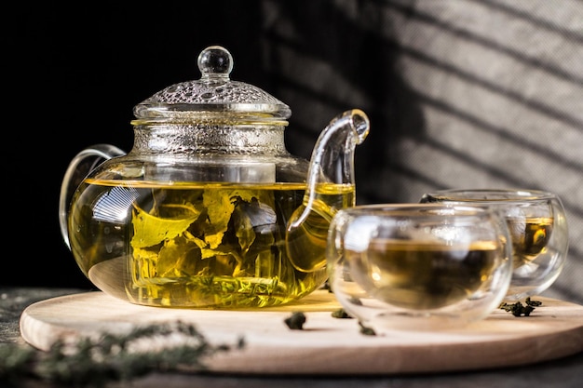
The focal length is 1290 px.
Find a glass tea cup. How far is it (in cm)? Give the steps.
Position in the image: (417, 263)
Endpoints: (328, 263), (510, 265)
Size in pixels = sqrt((510 - 328)^2 + (265 - 263)^2) = 182 px
Physical size: about 8.5 cm
Distance = focal length * physical size / size in pixels = 1290 * 8.5 / 182 = 60.2 cm
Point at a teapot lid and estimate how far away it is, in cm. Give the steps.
Position in the image: (212, 96)
Endpoints: (134, 107), (287, 105)
Size in pixels = sqrt((287 - 134)^2 + (107 - 105)^2) = 153 px
Physical size: about 8.2 cm
Distance = focal length * physical size / size in pixels = 1290 * 8.2 / 153 = 69.1 cm
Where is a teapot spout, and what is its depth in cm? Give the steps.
Position in the image: (325, 189)
Endpoints: (297, 269), (355, 109)
Size in pixels = sqrt((355 - 297)^2 + (269 - 109)^2) = 170 px
Physical size: about 8.9 cm
Distance = focal length * physical size / size in pixels = 1290 * 8.9 / 170 = 67.5 cm
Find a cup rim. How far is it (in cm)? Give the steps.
Position in the image: (488, 195)
Endpoints: (423, 195), (556, 195)
Size in pixels = 556 - 423 = 133 px
Physical size: about 7.5 cm
Distance = focal length * physical size / size in pixels = 1290 * 7.5 / 133 = 72.7 cm
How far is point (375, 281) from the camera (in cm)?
60.0
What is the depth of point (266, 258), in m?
0.673
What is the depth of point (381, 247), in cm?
59.5
